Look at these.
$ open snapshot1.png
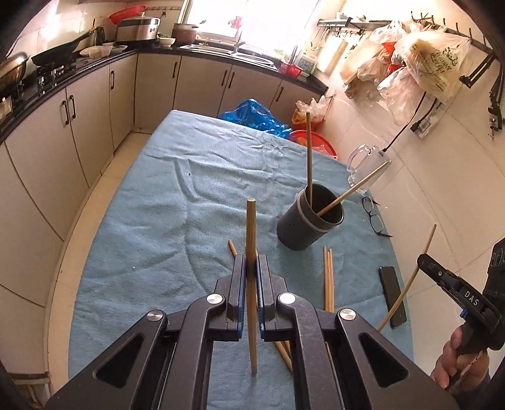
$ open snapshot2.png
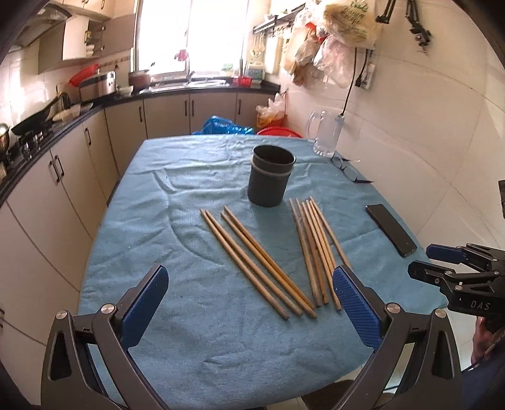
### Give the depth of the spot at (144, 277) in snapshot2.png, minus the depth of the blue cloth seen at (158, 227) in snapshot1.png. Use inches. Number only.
-7.4

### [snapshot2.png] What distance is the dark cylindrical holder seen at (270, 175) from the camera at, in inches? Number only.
13.0

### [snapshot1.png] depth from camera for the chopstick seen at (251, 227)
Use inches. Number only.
4.5

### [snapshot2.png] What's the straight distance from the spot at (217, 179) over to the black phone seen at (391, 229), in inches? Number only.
16.7

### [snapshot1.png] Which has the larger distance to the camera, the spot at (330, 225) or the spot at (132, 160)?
spot at (132, 160)

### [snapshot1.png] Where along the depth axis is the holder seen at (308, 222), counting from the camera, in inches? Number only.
11.1

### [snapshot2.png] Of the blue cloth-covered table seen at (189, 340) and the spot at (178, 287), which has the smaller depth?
blue cloth-covered table seen at (189, 340)

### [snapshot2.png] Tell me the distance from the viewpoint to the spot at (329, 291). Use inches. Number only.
10.0

